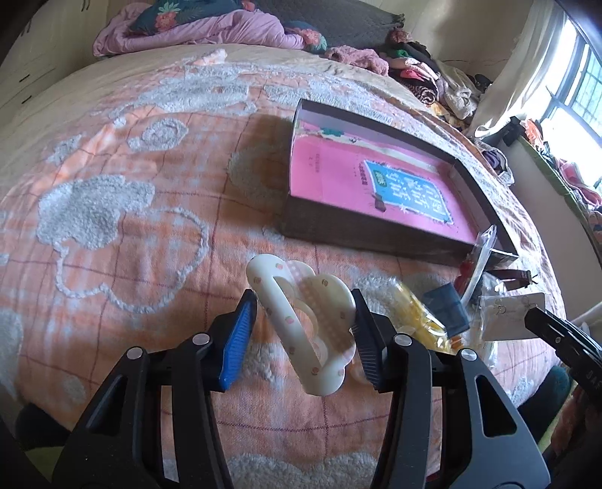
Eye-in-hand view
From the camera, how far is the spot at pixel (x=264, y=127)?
It's 11 inches away.
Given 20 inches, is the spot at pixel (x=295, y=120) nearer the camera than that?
yes
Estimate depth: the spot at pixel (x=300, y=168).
Looks like 9 inches.
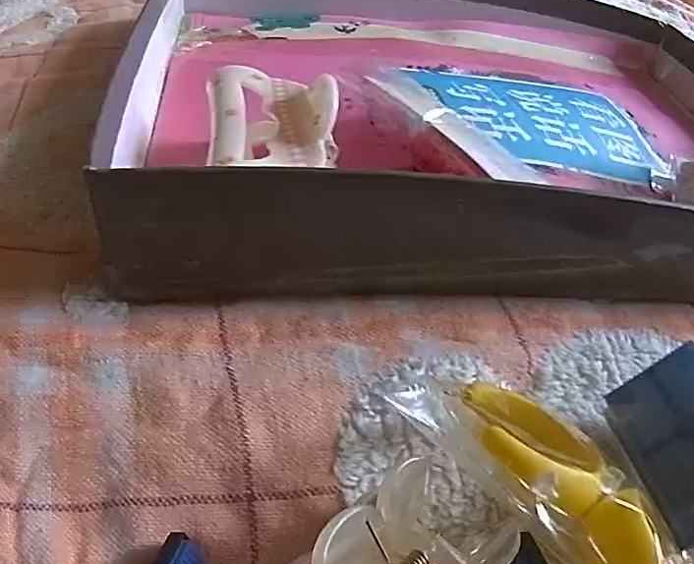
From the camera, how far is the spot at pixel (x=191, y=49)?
It's 11 inches away.
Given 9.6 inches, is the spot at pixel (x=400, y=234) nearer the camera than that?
yes
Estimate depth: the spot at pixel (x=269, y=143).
Looks like 6 inches.
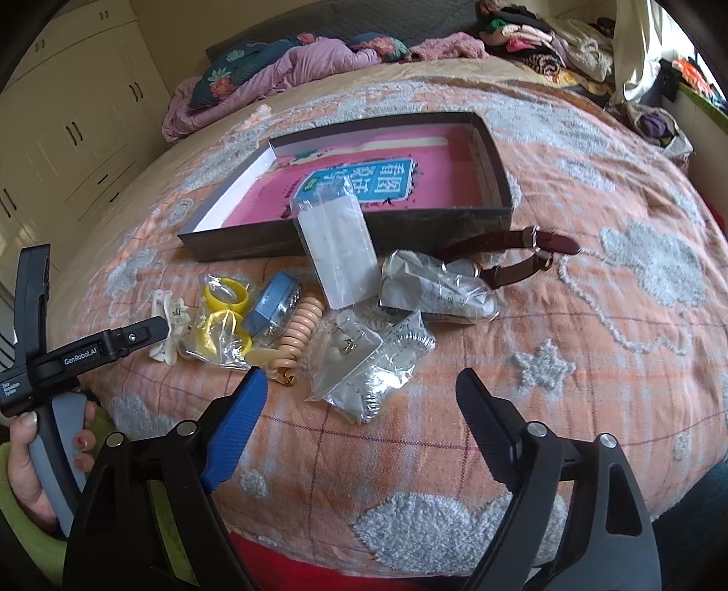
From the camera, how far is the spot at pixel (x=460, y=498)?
It's 4 inches away.
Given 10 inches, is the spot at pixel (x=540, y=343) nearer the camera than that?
yes
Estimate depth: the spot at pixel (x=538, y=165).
Looks like 9 inches.
